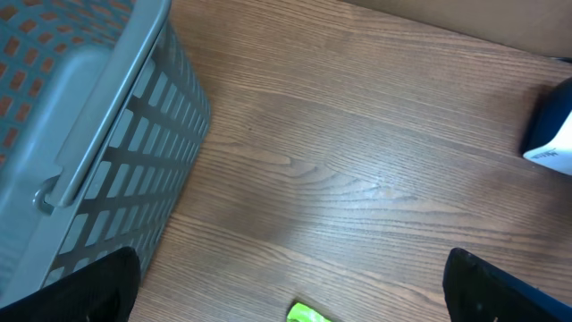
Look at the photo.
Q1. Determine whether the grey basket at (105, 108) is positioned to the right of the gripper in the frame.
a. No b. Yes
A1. a

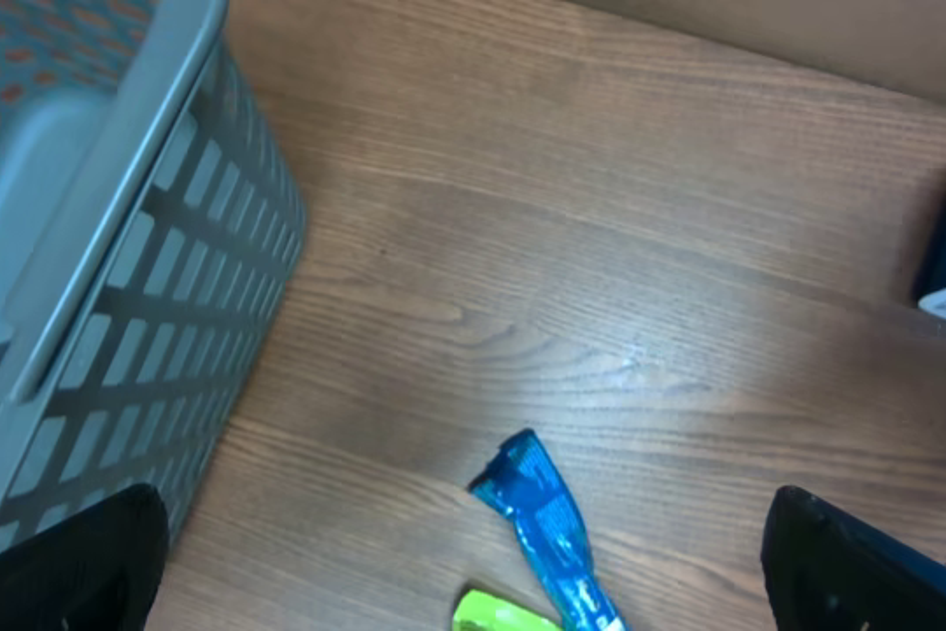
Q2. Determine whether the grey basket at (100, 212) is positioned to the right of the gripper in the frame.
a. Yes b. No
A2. b

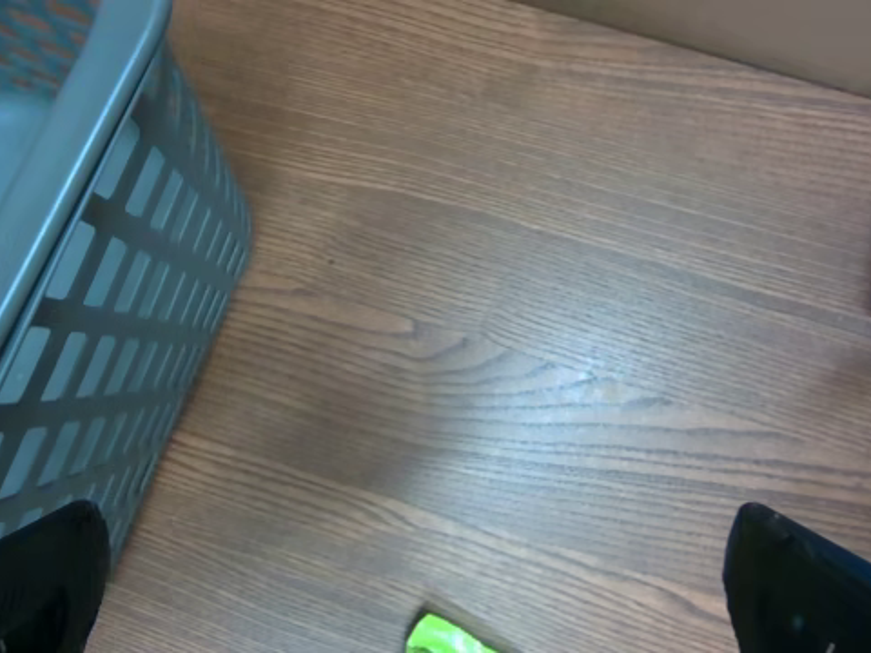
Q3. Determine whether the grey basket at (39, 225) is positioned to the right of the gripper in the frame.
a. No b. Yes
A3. a

